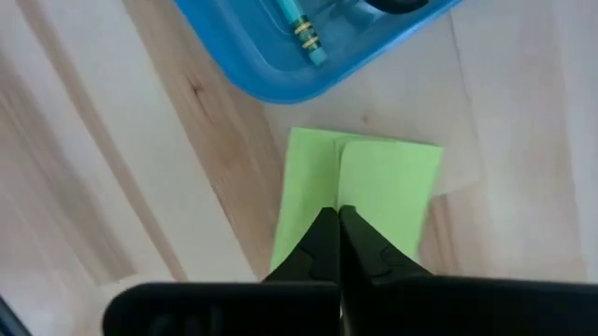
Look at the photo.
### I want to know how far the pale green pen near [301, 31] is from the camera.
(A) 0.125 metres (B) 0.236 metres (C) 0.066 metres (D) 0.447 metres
(A)

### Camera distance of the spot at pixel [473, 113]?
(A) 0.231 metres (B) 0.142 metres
(B)

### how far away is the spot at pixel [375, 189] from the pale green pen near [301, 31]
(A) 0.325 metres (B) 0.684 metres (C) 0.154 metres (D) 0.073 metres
(D)

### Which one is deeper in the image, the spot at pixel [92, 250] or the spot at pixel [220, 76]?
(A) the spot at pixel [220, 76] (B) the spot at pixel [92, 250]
(B)

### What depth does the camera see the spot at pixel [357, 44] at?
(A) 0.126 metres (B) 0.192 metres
(A)

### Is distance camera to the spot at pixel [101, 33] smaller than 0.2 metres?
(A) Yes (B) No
(A)

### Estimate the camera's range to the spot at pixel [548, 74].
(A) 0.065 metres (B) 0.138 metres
(B)

